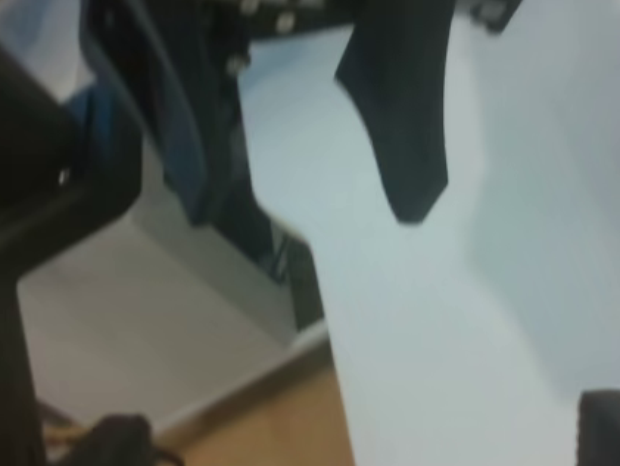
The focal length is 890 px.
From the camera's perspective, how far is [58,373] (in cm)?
142.5

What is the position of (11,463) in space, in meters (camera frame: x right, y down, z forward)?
(-0.127, 0.098, 0.391)

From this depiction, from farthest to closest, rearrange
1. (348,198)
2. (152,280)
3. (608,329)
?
(152,280)
(348,198)
(608,329)

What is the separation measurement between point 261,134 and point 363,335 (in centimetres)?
14.5

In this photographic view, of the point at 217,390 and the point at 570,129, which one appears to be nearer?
the point at 570,129

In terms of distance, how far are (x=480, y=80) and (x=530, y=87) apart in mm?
27

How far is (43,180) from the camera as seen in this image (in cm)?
46.8

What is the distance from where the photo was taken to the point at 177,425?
5.169 feet

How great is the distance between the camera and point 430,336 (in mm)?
328

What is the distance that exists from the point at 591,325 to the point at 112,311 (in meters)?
1.100

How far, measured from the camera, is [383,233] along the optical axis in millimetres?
368

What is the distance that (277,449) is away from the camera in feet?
4.703

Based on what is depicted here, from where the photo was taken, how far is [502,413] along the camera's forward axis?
295 millimetres

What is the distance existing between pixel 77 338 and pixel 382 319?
1.092 metres

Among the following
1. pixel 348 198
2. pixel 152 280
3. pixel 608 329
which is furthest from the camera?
pixel 152 280

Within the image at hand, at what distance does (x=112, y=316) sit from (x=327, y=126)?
968mm

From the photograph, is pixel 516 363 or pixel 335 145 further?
pixel 335 145

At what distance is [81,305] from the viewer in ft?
4.289

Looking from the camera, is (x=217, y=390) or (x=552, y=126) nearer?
(x=552, y=126)

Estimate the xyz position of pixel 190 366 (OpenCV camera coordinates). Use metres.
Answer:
(-0.191, 0.213, 1.447)

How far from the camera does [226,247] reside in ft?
4.578

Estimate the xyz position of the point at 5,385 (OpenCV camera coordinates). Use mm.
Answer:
(-140, 70, 421)

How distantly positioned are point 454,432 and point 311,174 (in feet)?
0.506
